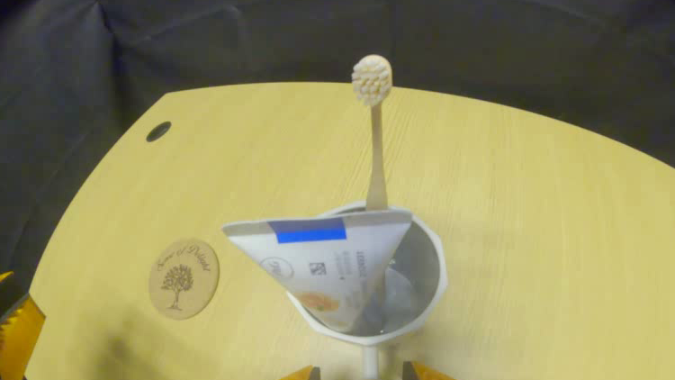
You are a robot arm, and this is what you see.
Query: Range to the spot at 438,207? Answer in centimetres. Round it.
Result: 27 centimetres
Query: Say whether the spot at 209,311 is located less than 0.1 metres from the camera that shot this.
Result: no
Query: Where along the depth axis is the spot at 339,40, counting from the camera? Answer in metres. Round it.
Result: 0.44 metres
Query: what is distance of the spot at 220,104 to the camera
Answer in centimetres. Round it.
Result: 49 centimetres
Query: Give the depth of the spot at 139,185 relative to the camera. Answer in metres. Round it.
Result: 0.38 metres
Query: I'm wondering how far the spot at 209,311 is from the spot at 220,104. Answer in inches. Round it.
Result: 16 inches
